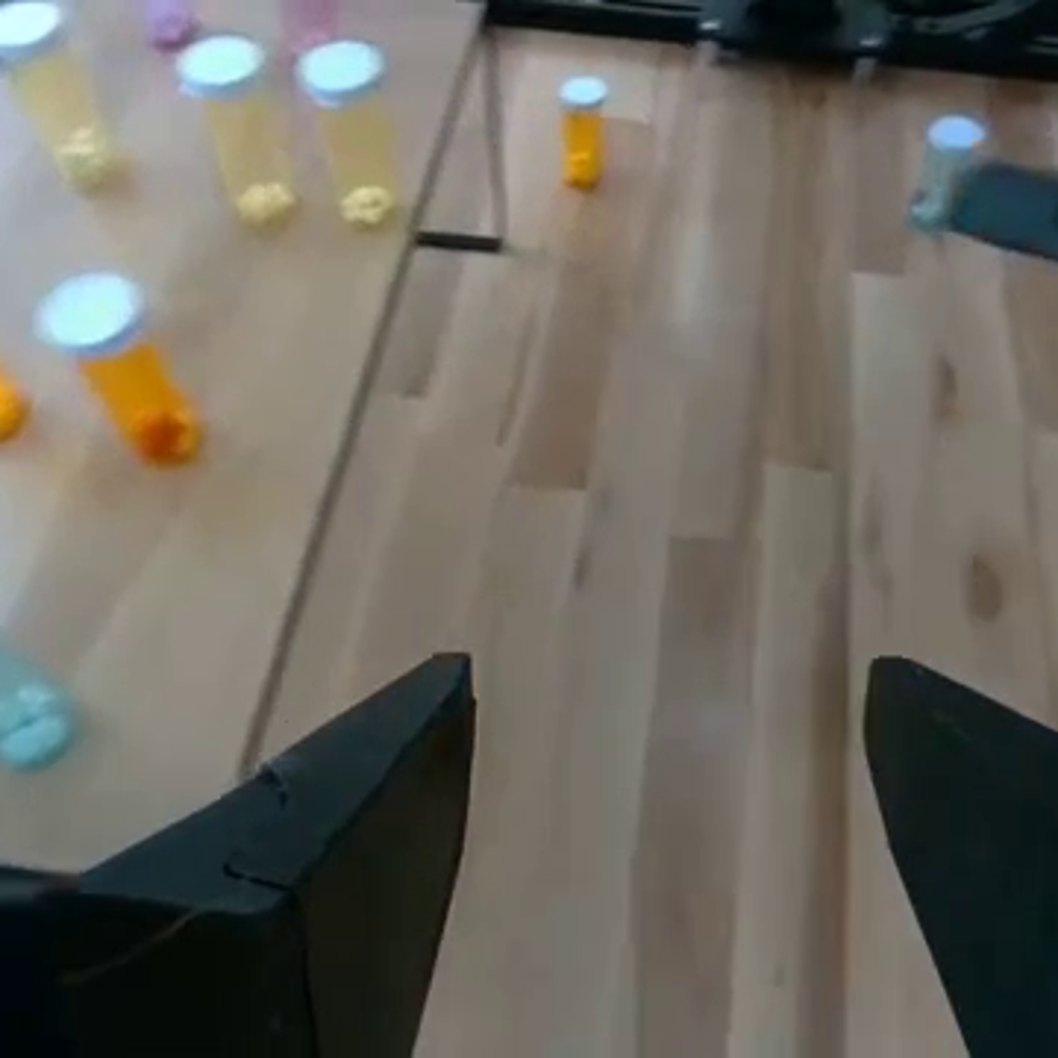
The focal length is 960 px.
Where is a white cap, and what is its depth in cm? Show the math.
Position in the image: (89, 318)
Endpoints: (36, 315), (142, 315)
Size in pixels = 142 - 36 = 106 px
Real size ~ 2.9 cm
Distance from the camera = focal length * real size / size in pixels = 960 * 2.9 / 106 = 26.3 cm
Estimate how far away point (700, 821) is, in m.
0.395
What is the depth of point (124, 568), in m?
0.280
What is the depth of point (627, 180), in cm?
57.9
